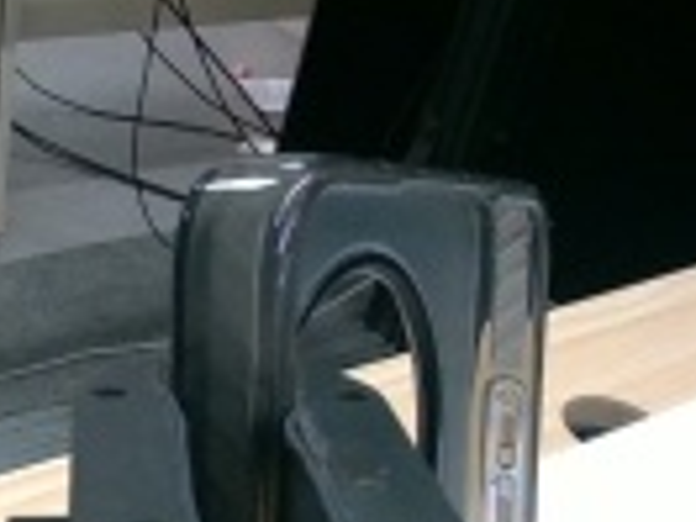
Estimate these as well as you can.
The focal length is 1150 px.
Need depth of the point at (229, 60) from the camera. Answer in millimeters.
2000mm.
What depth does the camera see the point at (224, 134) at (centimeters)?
210.4cm.
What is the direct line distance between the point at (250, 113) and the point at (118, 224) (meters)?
0.286m.
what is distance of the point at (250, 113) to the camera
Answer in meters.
1.945m.
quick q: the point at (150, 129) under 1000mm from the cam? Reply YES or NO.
NO.
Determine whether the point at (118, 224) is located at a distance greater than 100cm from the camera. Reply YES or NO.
YES.
